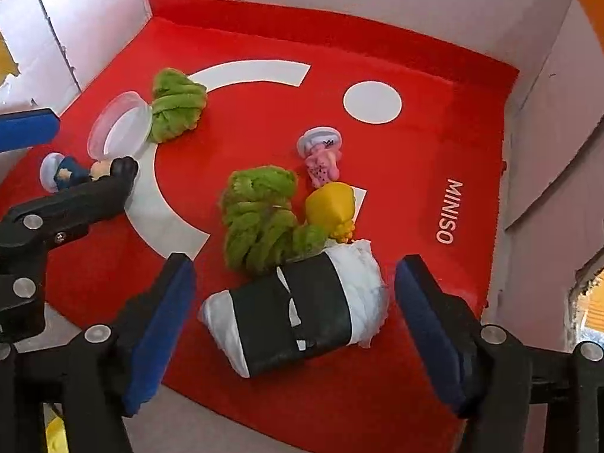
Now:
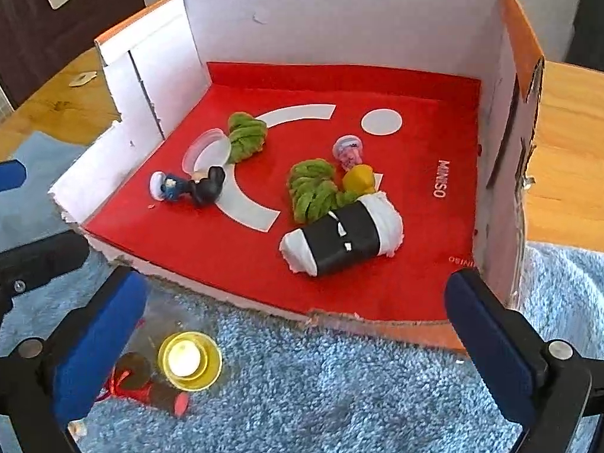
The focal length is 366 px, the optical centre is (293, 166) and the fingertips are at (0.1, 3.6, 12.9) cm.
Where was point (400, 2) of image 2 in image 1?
out of view
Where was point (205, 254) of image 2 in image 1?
[102, 290]
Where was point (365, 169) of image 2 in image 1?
[341, 190]
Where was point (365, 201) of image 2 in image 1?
[336, 258]
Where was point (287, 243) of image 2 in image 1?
[209, 315]
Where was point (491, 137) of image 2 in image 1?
[526, 158]
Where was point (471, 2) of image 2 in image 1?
out of view
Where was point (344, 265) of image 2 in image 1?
[293, 363]
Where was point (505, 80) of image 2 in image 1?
[564, 81]
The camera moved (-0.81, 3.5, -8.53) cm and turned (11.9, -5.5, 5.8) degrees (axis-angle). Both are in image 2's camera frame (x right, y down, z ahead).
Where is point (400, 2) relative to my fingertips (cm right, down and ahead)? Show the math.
In image 1: out of view, so can't triangulate
Depth by eye ≈ 24.6 cm
Right of the camera ≈ 8.0 cm
Down from the camera ≈ -12.3 cm
From the fingertips = (right, down, depth) − fingertips = (8.0, -12.3, 24.6) − (0.1, 3.6, 12.9) = (7.9, -15.9, 11.7) cm
If I closed now, would that point be between the fingertips? no
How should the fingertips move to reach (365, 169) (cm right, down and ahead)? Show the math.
In image 1: (341, 190)
Lens distortion: small
Without the rotation = (341, 190) rotated by (-11.9, 5.5, -5.8) degrees = (386, 262)
Disparity in y = 262 − 169 = 93 px
Pixels from centre = 262 − 166 = 96 px
Depth = (focal length × move down − pixels from centre × move ahead) ÷ disparity = (366 × 3.5 − 96 × (-8.53)) ÷ 93 = (1281 − (-818.88)) ÷ 93 = 2099.88 ÷ 93 = 22.6 cm
Right of the camera = (x − centre x) × depth ÷ focal length = (365 − 293) × 22.6 ÷ 366 = 4.4 cm
Down from the camera = (y − centre y) × depth ÷ focal length = (169 − 166) × 22.6 ÷ 366 = 0.2 cm
From the fingertips = (right, down, depth) − fingertips = (4.4, 0.2, 22.6) − (0.1, 3.6, 12.9) = (4.3, -3.4, 9.7) cm
If I closed now, would that point be between the fingertips? no
